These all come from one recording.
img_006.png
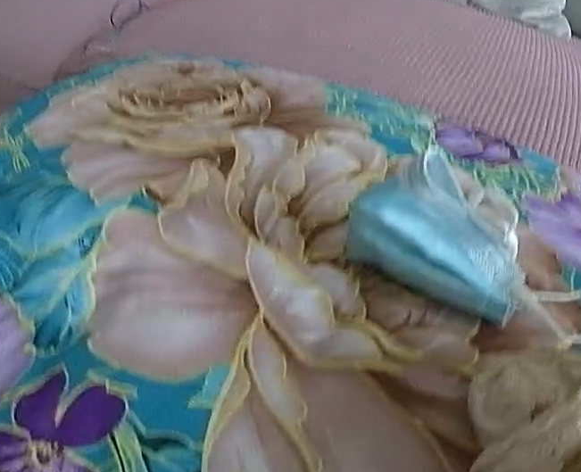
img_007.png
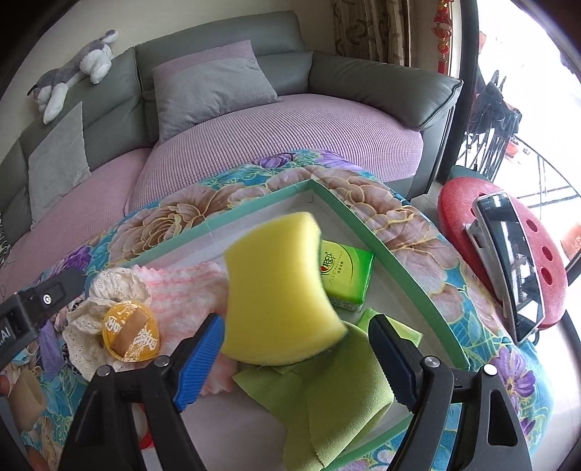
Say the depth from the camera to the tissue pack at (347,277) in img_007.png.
~15.8 cm
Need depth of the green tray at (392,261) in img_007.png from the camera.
~16.2 cm
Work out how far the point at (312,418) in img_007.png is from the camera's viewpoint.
~10.6 cm
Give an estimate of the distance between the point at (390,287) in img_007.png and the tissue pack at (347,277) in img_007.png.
~4.2 cm
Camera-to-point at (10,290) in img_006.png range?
~25.9 cm
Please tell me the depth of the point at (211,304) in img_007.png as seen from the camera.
~15.1 cm
